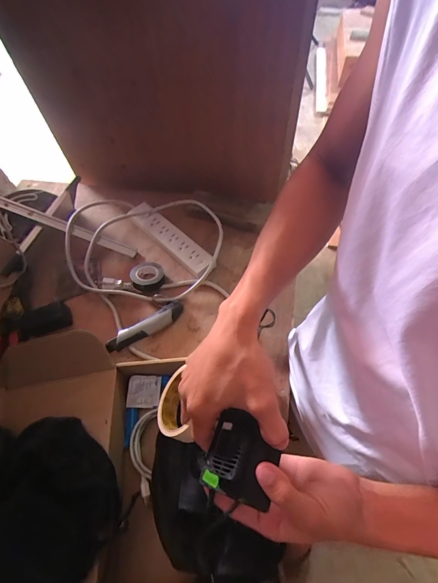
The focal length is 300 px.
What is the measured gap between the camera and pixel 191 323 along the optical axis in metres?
0.552

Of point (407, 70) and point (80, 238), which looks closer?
point (407, 70)

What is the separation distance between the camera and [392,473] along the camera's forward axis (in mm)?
324

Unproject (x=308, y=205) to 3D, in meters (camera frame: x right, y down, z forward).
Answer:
(0.101, -0.097, 0.339)

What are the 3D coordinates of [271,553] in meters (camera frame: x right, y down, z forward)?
(0.054, 0.267, 0.306)

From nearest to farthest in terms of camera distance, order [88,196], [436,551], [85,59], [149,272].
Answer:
[436,551], [85,59], [149,272], [88,196]

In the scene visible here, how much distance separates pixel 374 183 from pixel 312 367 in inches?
9.37

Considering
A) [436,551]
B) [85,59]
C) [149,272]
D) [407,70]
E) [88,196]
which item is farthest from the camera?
[88,196]

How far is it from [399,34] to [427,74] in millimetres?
43

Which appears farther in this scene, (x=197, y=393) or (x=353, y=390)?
(x=353, y=390)

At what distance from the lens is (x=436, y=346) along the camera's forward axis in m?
0.218

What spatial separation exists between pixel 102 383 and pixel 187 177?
1.893ft

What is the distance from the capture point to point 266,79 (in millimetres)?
615

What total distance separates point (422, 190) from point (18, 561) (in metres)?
0.484

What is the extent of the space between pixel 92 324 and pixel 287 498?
0.436m

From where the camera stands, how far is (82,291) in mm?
609

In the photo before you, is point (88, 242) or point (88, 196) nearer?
point (88, 242)

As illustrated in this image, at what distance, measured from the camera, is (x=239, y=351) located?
0.913 ft

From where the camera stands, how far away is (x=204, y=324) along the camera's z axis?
548 millimetres

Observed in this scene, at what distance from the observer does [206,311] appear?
0.560 m

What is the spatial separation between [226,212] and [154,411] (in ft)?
1.334

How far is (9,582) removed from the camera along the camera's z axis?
0.955 ft

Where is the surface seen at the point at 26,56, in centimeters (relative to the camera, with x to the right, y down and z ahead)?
(-29.4, -36.0, 46.0)
